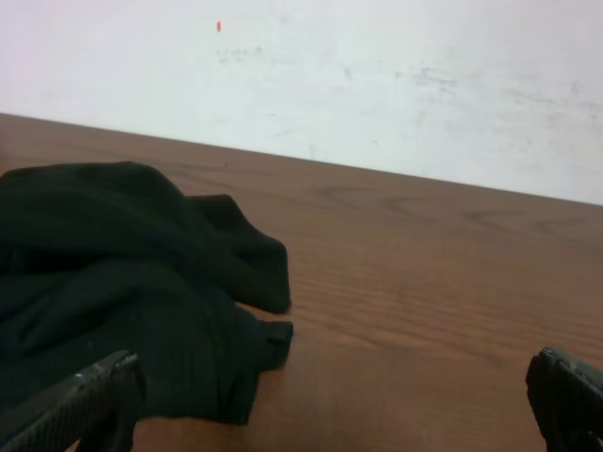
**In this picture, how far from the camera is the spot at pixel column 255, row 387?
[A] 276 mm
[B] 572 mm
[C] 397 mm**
A

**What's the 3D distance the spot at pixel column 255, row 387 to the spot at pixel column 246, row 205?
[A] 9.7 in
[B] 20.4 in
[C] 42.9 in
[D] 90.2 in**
A

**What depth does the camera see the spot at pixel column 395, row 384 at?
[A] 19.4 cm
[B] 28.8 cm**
B

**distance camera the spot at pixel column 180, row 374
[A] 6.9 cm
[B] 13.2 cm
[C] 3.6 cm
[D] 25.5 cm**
D

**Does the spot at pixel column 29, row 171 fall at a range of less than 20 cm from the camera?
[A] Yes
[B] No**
B

